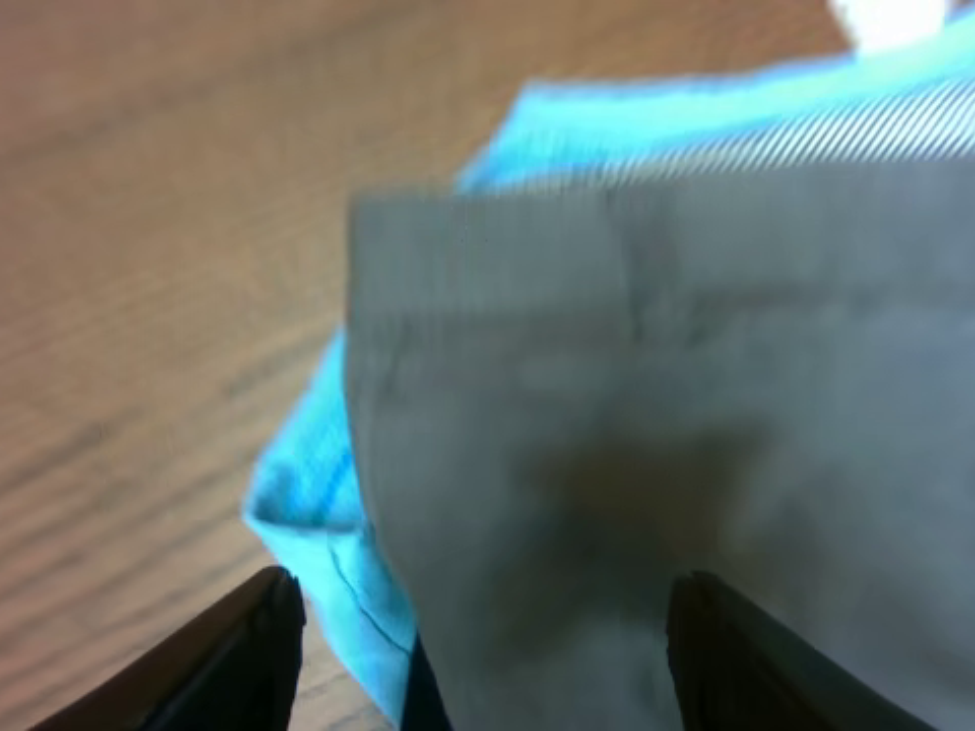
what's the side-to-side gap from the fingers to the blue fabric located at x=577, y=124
2.6 cm right
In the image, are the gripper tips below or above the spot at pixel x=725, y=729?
above
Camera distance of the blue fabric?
18.5 cm
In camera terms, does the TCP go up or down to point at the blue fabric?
up
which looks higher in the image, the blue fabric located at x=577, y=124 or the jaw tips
the blue fabric located at x=577, y=124
